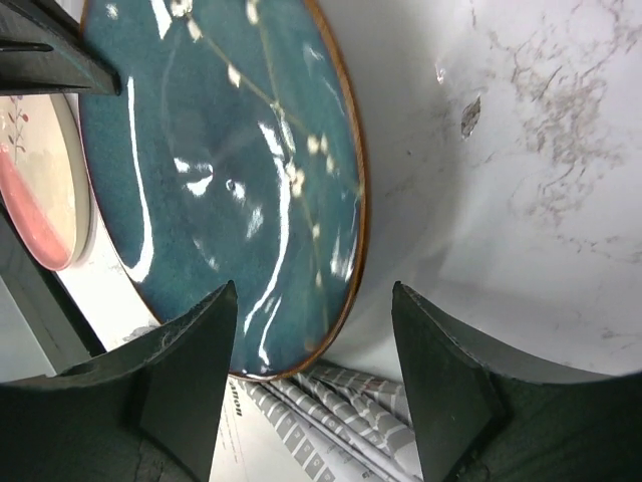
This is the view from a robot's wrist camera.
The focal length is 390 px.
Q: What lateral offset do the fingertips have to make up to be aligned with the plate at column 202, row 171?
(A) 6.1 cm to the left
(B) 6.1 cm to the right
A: (A)
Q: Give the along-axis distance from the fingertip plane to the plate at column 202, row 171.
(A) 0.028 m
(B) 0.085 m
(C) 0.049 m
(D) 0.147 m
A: (B)
